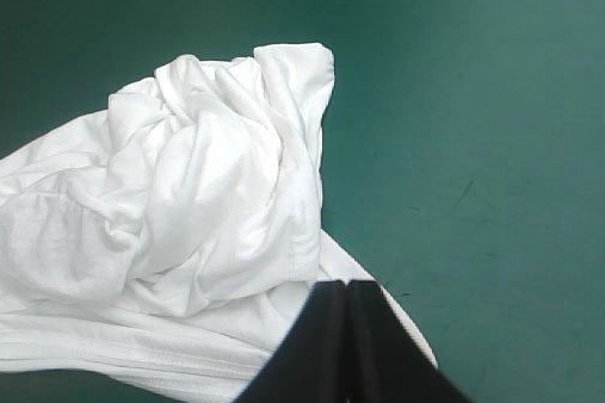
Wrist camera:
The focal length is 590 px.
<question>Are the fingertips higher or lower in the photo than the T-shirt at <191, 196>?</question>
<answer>Lower.</answer>
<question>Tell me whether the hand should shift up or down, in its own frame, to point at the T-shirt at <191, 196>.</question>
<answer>Down.</answer>
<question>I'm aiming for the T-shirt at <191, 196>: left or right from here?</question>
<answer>Left.</answer>
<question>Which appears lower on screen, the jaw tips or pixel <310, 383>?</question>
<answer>Pixel <310, 383>.</answer>
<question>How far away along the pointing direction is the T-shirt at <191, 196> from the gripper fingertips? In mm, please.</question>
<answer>211mm.</answer>
